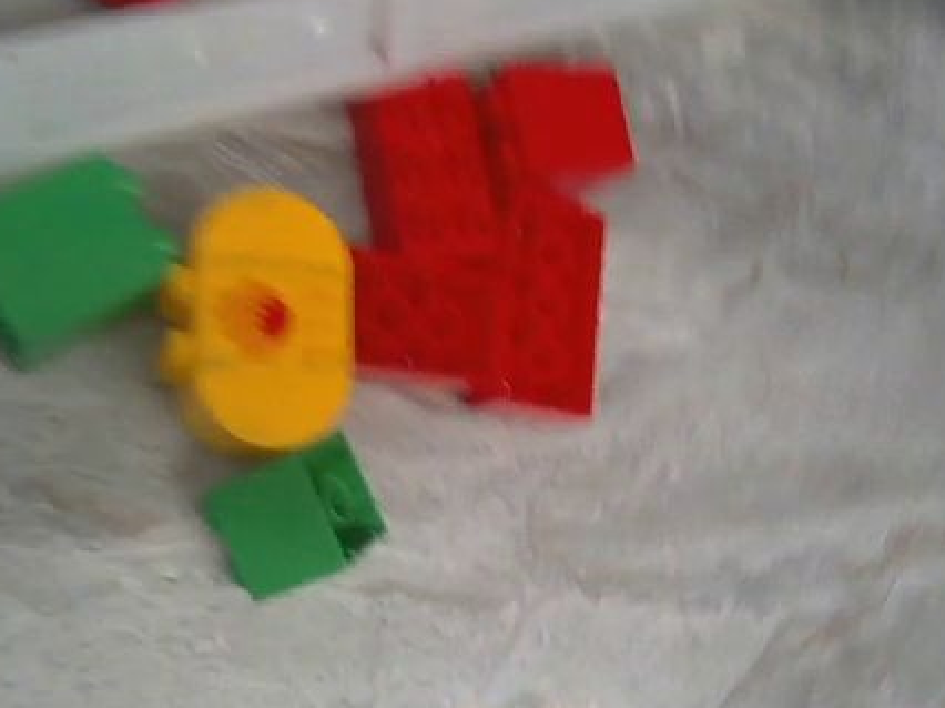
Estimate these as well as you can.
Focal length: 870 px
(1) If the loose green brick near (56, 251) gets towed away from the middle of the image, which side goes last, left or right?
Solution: Right
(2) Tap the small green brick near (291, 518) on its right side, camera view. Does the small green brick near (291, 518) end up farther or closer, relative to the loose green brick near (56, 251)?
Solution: Closer
